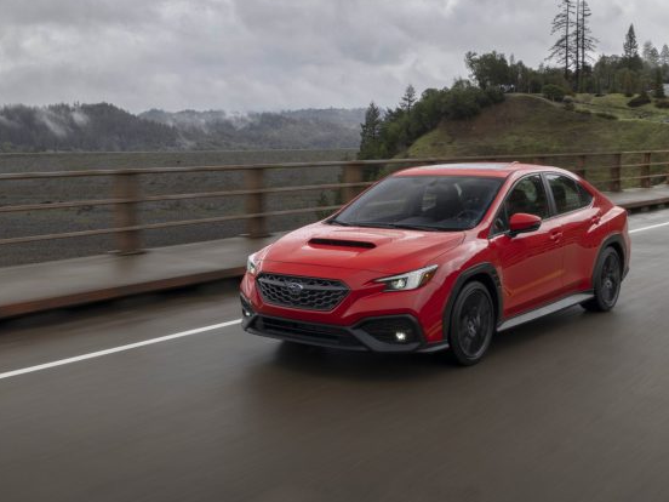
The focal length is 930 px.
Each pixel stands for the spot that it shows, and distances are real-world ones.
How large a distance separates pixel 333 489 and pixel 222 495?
1.70 ft

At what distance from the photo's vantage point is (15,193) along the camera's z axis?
15093 mm

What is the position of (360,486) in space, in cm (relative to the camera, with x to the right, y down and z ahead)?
(12, 111, 442)

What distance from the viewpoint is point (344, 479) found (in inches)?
178

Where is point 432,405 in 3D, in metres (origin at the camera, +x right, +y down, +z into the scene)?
(0.60, 0.95, 5.82)

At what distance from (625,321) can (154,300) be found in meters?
4.63

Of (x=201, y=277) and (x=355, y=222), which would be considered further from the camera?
(x=201, y=277)

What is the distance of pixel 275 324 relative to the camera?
661 centimetres

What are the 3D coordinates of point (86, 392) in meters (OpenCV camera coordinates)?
(-1.61, 0.92, 6.05)

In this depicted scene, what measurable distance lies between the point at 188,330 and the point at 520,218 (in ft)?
9.75

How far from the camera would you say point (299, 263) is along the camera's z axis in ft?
21.6

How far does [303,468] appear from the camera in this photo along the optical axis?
467 centimetres

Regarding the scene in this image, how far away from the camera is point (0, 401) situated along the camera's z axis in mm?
5801

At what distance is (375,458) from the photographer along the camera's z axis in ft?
15.8

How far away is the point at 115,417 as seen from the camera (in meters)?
5.49

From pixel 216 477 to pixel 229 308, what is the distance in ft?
15.2

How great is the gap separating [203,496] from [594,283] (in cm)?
534

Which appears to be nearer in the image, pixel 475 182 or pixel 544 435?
pixel 544 435

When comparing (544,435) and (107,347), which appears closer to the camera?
(544,435)

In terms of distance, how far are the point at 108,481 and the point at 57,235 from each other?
559 centimetres

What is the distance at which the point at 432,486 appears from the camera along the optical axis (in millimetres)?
4431

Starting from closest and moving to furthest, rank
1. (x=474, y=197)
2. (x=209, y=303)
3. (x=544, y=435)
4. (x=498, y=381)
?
(x=544, y=435)
(x=498, y=381)
(x=474, y=197)
(x=209, y=303)

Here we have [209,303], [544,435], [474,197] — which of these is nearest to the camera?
[544,435]
